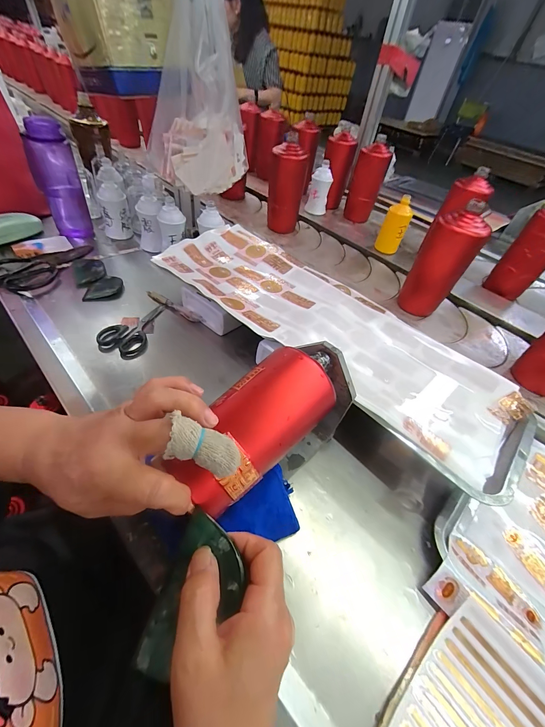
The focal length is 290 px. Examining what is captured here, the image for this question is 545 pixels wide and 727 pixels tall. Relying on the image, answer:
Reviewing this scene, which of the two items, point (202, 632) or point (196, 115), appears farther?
point (196, 115)

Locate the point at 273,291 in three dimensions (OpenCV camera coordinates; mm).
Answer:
(1, -128, 519)

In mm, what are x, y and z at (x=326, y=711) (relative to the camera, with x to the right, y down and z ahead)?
(42, 269, 215)

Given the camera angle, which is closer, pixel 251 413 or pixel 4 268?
pixel 251 413

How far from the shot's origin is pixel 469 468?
0.324 meters

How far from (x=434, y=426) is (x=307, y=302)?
270 mm

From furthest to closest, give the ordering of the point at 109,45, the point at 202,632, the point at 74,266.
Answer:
the point at 74,266
the point at 109,45
the point at 202,632

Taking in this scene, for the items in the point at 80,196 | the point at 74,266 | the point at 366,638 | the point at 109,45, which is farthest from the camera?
the point at 80,196

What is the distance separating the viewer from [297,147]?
0.640m

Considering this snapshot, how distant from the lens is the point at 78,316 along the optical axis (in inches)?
19.04

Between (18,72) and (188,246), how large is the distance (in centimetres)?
174.8

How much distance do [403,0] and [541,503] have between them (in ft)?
3.753

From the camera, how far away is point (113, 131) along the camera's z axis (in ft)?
3.727

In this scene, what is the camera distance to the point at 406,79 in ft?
2.798

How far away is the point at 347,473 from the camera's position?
1.169ft

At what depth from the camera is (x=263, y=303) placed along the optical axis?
1.595 feet

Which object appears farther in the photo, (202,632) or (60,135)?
(60,135)

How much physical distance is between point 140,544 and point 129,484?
12.7 centimetres

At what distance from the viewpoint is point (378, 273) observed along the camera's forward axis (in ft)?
2.177

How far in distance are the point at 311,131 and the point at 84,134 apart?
1.995 ft

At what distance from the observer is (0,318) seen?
131.4 centimetres

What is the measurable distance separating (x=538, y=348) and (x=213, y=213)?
626mm

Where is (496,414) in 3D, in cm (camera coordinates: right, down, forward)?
(30.2, 6.9, 39.1)
